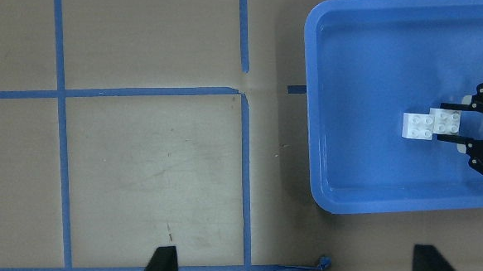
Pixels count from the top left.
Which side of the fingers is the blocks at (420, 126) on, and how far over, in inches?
7.2 to the right

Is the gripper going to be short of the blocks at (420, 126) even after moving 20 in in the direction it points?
no

